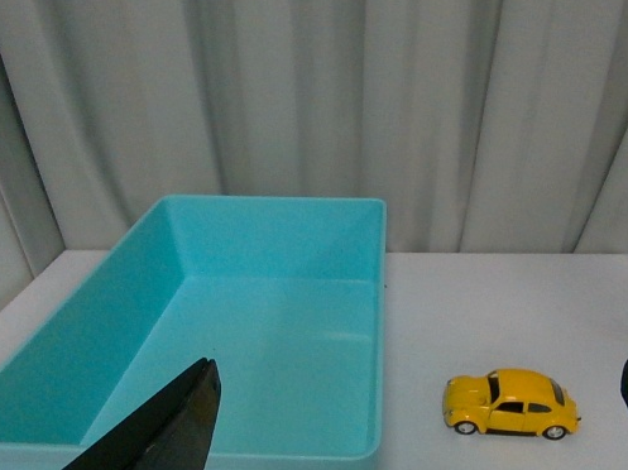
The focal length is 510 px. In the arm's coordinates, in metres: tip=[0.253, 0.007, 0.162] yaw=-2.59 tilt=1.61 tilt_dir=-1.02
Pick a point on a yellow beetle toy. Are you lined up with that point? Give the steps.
Yellow beetle toy: pixel (511, 404)
Where the gripper would land if it went straight down: below the picture
Offset right in the picture ≈ 0.104 m
Offset up in the picture ≈ 0.207 m
Picture right, in the arm's axes = (cos(yaw), sin(yaw)) = (cos(-2.59), sin(-2.59)) = (-0.852, -0.524)
Picture up, in the arm's axes = (-sin(yaw), cos(yaw)) = (0.524, -0.852)
Move = offset right × picture right + offset up × picture up = 0.104 × (-0.852, -0.524) + 0.207 × (0.524, -0.852) = (0.020, -0.231) m
Goal = tip + move = (0.253, 0.007) + (0.020, -0.231) = (0.273, -0.224) m
Distance to move = √(0.020² + (-0.231)²) = 0.232 m
Lined up (within 0.02 m)? 0.232 ≥ 0.02, so no
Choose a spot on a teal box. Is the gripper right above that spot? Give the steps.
Teal box: pixel (257, 326)
Where the gripper would land if it went straight down: below the picture
Offset right in the picture ≈ -0.116 m
Offset up in the picture ≈ 0.339 m
Picture right, in the arm's axes = (cos(yaw), sin(yaw)) = (cos(-2.59), sin(-2.59)) = (-0.852, -0.524)
Picture up, in the arm's axes = (-sin(yaw), cos(yaw)) = (0.524, -0.852)
Move = offset right × picture right + offset up × picture up = -0.116 × (-0.852, -0.524) + 0.339 × (0.524, -0.852) = (0.276, -0.228) m
Goal = tip + move = (0.253, 0.007) + (0.276, -0.228) = (0.529, -0.221) m
Distance to move = √(0.276² + (-0.228)²) = 0.358 m
Lined up (within 0.02 m)? 0.358 ≥ 0.02, so no
